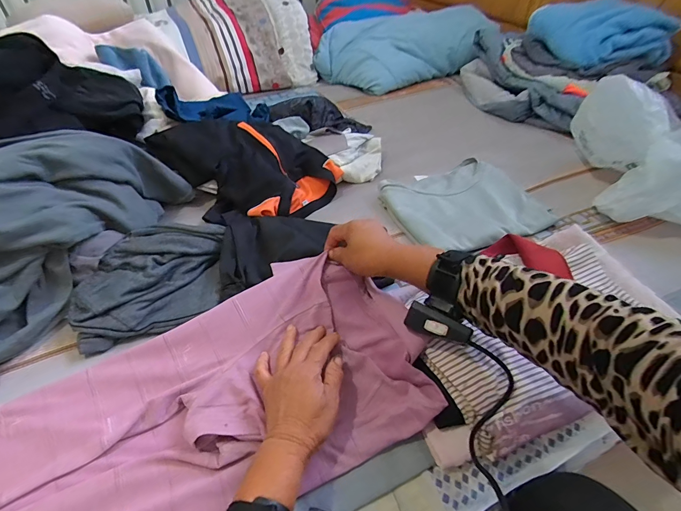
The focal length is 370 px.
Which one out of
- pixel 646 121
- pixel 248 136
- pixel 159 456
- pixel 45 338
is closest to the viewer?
pixel 159 456

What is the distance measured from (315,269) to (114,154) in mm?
399

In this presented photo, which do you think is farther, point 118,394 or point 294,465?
point 118,394

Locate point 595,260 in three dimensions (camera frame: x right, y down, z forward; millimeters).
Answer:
(353, 9, 541)

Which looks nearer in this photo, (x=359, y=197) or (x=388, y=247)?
(x=388, y=247)

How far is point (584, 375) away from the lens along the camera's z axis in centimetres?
30.3

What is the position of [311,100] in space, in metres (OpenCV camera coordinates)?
(-0.074, -0.366, 0.879)

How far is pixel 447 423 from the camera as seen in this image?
0.41m

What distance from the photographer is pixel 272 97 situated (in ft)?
3.71

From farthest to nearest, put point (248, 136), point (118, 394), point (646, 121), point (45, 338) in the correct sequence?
point (248, 136), point (646, 121), point (45, 338), point (118, 394)

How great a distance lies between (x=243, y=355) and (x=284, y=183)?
13.65 inches

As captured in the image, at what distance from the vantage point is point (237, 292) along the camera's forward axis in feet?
1.73

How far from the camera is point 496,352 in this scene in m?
0.43

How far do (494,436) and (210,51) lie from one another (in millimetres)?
1198

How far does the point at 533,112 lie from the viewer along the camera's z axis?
0.96 meters

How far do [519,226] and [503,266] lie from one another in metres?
0.33

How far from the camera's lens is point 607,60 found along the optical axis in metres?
0.86

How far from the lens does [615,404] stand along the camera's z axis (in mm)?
297

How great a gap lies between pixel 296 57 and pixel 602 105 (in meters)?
0.86

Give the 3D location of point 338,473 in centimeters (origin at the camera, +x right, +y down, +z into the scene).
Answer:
(-0.4, 23.4, 38.7)

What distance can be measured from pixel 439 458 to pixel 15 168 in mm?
666

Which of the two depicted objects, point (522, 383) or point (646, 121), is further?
point (646, 121)

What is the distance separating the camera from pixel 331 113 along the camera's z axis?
907mm
